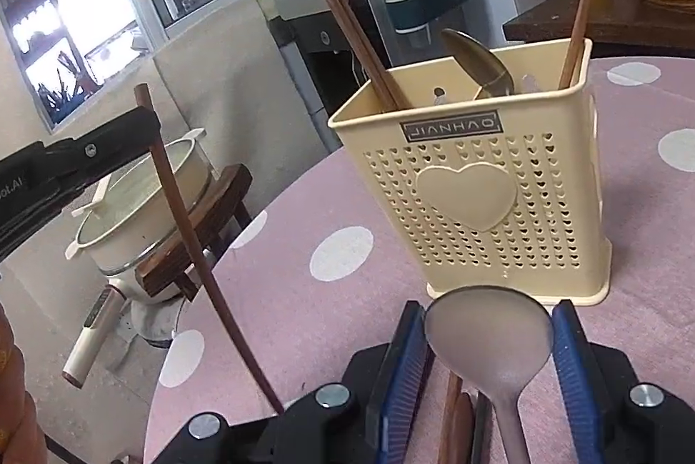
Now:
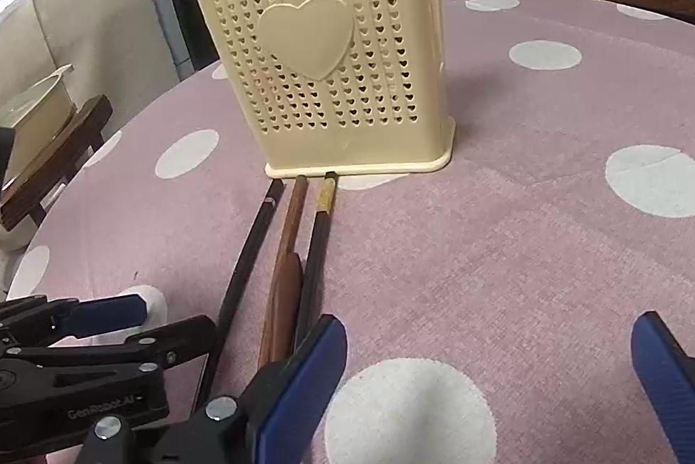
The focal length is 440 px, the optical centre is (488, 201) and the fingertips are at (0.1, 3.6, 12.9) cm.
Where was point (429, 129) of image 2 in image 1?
[591, 272]
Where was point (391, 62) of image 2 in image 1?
[555, 220]
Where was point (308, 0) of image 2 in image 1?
[468, 165]
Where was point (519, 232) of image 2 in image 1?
[670, 380]
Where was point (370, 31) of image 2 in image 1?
[533, 195]
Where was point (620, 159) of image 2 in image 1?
out of view
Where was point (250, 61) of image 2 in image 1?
[410, 209]
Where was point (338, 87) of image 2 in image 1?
[502, 237]
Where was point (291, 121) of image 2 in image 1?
[454, 258]
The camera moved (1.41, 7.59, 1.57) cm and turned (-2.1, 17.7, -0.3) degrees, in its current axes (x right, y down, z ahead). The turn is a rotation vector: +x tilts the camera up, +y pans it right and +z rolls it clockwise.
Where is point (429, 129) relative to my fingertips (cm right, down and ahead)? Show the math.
Same point in image 1: (591, 272)
Lens distortion: small
With the camera's turn undone = (591, 272) rotated by (2.1, -17.7, 0.3) degrees = (453, 254)
Parallax in y = 254 − 129 = 125 px
Pixels from centre = 254 − 201 = 53 px
Depth = (focal length × move down − pixels from centre × move ahead) ÷ parallax = (440 × 7.59 − 53 × 1.57) ÷ 125 = (3339.6 − 83.21) ÷ 125 = 3256.39 ÷ 125 = 26.1 cm
Right of the camera = (x − centre x) × depth ÷ focal length = (429 − 488) × 26.1 ÷ 440 = -3.5 cm
Down from the camera = (y − centre y) × depth ÷ focal length = (129 − 201) × 26.1 ÷ 440 = -4.3 cm
From the fingertips = (right, down, depth) − fingertips = (-3.5, -4.3, 26.1) − (0.1, 3.6, 12.9) = (-3.6, -7.9, 13.2) cm
Between the fingers? no
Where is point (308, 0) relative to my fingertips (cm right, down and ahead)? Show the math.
Same point in image 1: (468, 165)
Lens distortion: too large to triangulate
Depth by eye ≈ 19.4 cm
Right of the camera ≈ -9.1 cm
Down from the camera ≈ -10.3 cm
From the fingertips = (right, down, depth) − fingertips = (-9.1, -10.3, 19.4) − (0.1, 3.6, 12.9) = (-9.2, -13.9, 6.5) cm
Between the fingers? no
